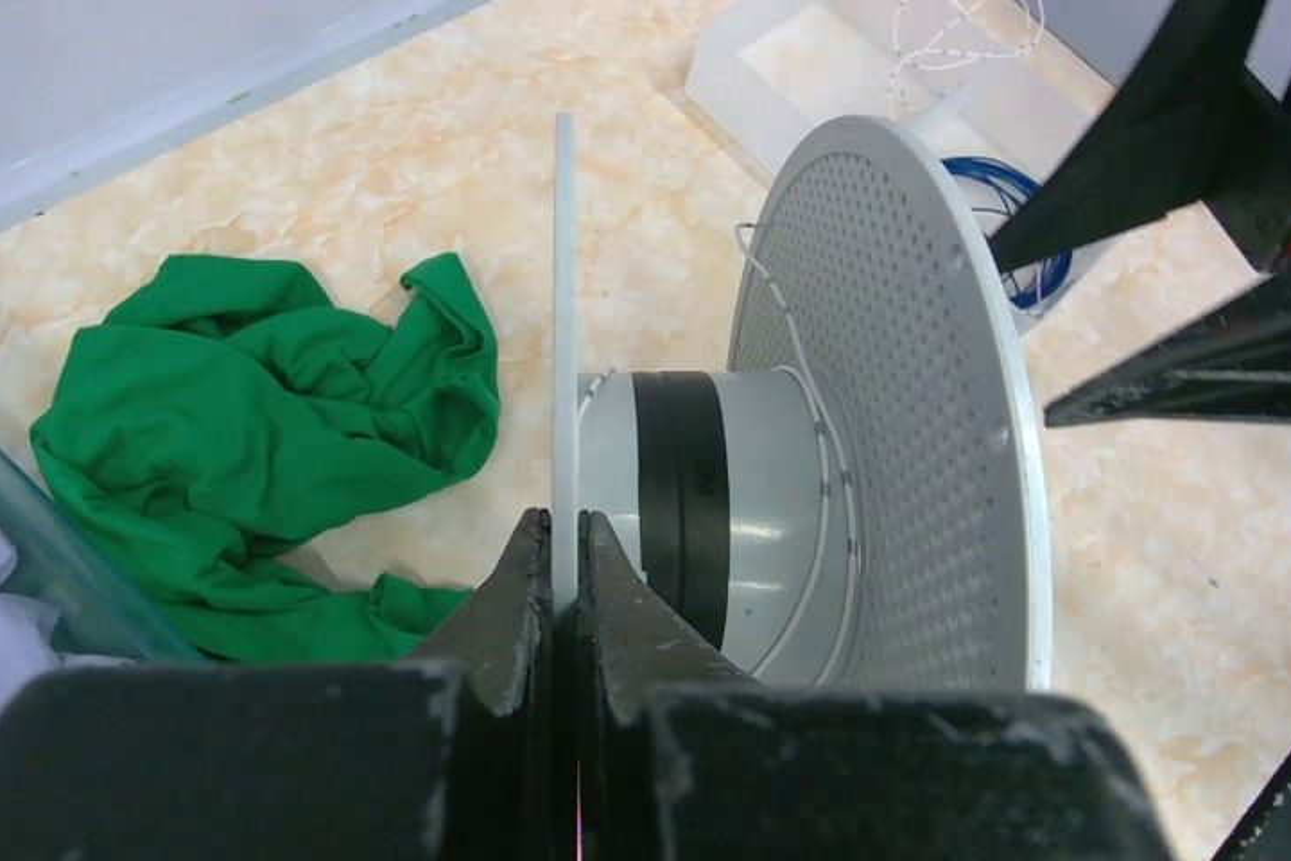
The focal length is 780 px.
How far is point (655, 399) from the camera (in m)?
0.170
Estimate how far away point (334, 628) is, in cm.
38.2
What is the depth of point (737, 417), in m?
0.167
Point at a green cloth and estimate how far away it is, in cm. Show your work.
Pixel: (257, 417)
Opposite edges: (38, 460), (486, 457)
Size in pixels = sqrt((486 - 38)^2 + (460 - 457)^2) = 448 px
Physical size: about 20.6 cm
Depth = focal length * physical size / size in pixels = 780 * 20.6 / 448 = 35.9 cm
